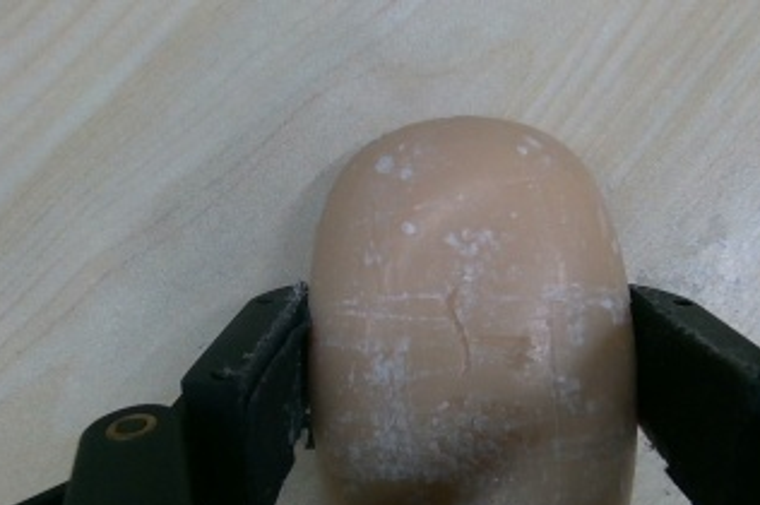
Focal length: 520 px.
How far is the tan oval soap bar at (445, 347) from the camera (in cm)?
8.3
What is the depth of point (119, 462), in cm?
5.9
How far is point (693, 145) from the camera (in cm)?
11.3
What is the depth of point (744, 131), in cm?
11.3
